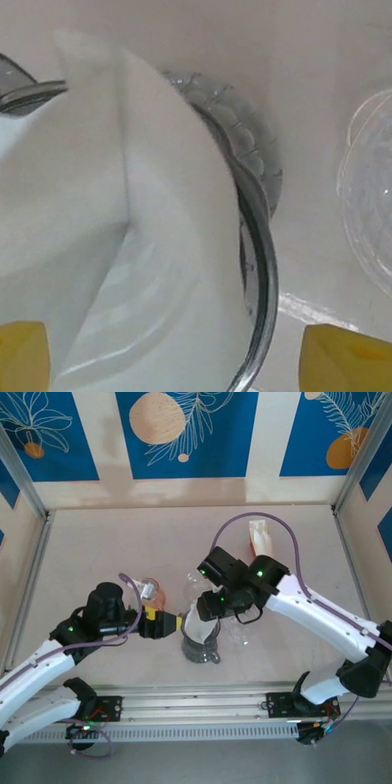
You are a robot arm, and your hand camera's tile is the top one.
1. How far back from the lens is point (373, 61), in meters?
From the lens, point (373, 61) is about 0.278 meters away.
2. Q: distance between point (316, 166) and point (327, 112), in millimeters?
The actual distance between point (316, 166) and point (327, 112) is close to 30 millimeters.
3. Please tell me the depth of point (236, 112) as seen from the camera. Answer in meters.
From the viewpoint of this photo, point (236, 112) is 0.286 meters away.
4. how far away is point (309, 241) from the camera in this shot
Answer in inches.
The estimated depth of point (309, 241) from the camera is 12.0 inches.
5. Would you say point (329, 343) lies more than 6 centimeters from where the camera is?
yep
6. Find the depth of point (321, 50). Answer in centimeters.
Point (321, 50) is at a depth of 28.1 centimeters.
